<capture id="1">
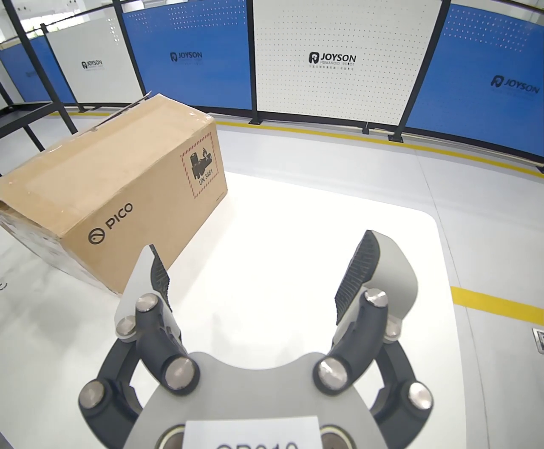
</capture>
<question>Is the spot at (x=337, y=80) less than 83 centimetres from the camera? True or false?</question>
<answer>False</answer>
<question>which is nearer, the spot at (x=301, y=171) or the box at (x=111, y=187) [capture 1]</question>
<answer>The box at (x=111, y=187)</answer>
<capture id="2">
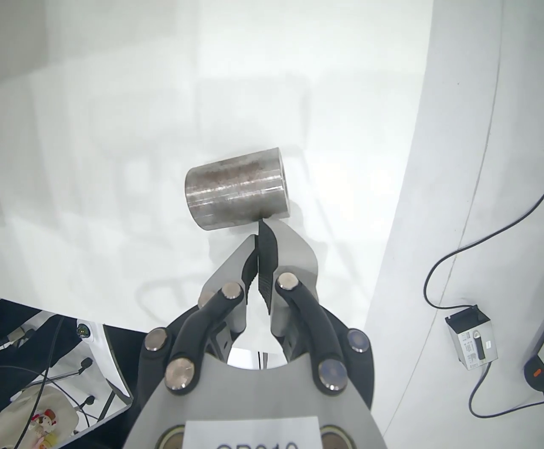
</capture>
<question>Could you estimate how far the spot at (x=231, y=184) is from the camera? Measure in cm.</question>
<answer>11.9 centimetres</answer>
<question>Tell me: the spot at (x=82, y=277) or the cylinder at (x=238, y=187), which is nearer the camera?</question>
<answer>The cylinder at (x=238, y=187)</answer>
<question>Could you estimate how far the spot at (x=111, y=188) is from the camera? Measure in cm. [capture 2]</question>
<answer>15.6 centimetres</answer>
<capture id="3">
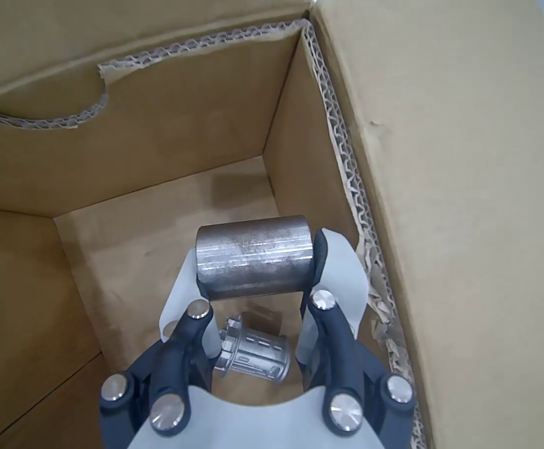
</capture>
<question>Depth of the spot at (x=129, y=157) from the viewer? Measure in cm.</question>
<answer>17.1 centimetres</answer>
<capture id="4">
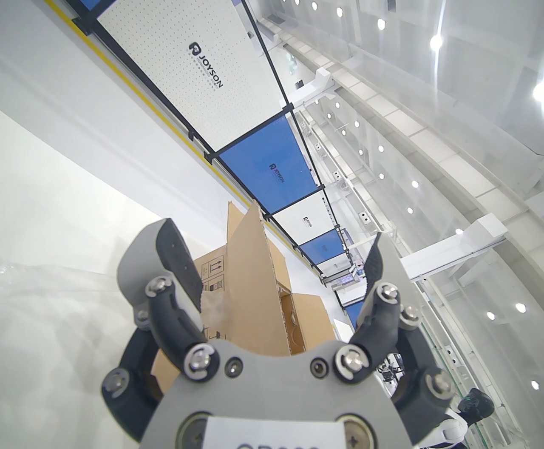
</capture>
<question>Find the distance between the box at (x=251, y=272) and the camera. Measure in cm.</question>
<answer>25.2 centimetres</answer>
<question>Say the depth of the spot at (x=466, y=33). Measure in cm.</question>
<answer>378.6 centimetres</answer>
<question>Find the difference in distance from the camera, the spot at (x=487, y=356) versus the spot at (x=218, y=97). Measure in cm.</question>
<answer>434.7 centimetres</answer>
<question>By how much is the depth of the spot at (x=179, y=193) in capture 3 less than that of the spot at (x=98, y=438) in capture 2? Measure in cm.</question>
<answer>19.3 centimetres</answer>
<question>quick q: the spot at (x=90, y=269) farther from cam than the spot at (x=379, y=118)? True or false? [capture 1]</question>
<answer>False</answer>
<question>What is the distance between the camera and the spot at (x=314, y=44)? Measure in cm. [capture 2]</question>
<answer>11.0 centimetres</answer>
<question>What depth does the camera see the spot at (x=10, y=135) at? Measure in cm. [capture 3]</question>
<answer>10.6 centimetres</answer>
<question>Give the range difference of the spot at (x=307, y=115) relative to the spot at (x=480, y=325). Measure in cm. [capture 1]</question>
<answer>135.5 centimetres</answer>
